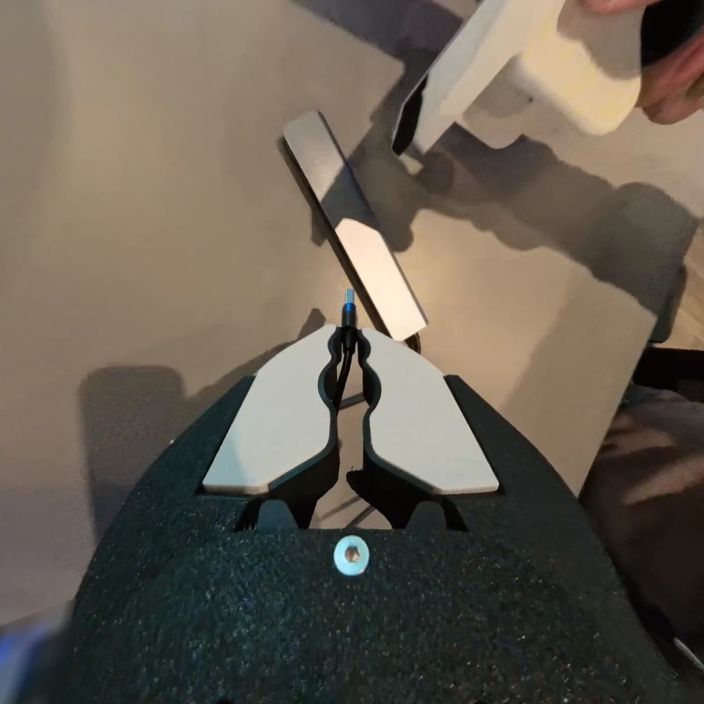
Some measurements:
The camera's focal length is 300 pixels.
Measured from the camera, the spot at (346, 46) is 18 cm away.
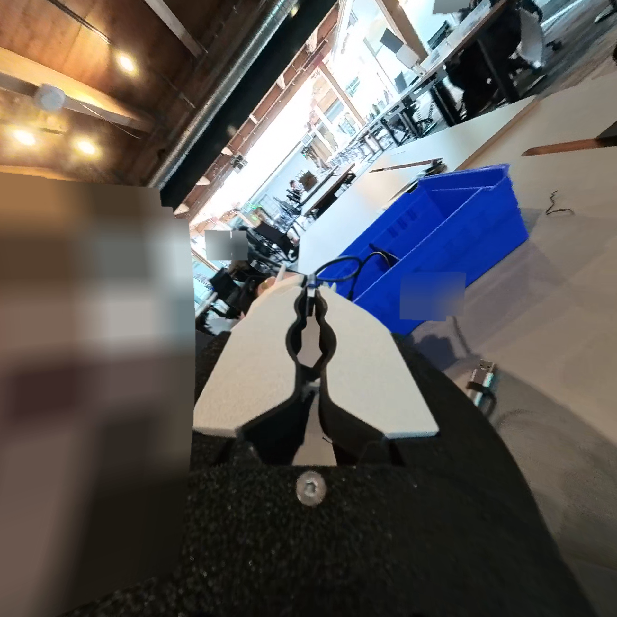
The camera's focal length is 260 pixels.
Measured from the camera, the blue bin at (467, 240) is 32 cm away.
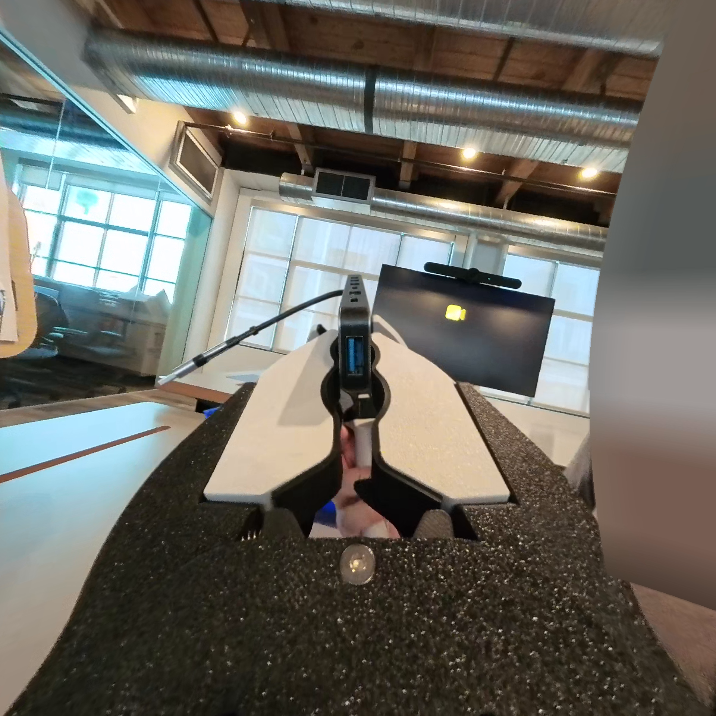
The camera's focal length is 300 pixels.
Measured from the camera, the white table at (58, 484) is 38 cm away.
